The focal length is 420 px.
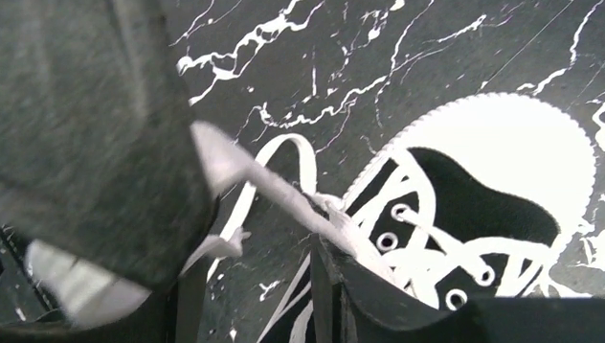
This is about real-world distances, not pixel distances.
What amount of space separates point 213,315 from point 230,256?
3.7 centimetres

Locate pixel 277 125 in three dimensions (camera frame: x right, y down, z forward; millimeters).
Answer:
(-16, -28, 258)

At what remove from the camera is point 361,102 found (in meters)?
0.25

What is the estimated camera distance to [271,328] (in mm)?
177

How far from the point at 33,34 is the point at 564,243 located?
19.7 centimetres

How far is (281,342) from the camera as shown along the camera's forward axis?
16.2cm

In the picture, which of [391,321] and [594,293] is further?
[594,293]

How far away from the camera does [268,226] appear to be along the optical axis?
0.813 feet

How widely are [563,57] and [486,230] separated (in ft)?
0.37

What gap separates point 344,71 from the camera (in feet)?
0.83

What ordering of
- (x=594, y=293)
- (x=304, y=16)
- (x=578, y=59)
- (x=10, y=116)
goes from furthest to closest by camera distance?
(x=304, y=16) > (x=578, y=59) > (x=594, y=293) > (x=10, y=116)

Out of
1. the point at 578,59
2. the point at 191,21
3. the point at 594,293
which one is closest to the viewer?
the point at 594,293

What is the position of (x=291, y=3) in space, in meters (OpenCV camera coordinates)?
(-0.008, -0.108, 0.271)

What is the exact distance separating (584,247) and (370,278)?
0.531 feet

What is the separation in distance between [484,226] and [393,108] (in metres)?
0.09

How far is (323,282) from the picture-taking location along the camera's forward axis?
0.12m

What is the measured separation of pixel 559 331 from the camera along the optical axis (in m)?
0.03

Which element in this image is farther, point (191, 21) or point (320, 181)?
point (191, 21)

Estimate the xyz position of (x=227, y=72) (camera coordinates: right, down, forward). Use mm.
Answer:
(-50, -65, 274)

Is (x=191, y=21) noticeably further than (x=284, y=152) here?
Yes

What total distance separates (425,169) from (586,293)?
0.328ft

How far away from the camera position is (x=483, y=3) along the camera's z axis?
240 mm

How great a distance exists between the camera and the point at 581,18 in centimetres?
22.6
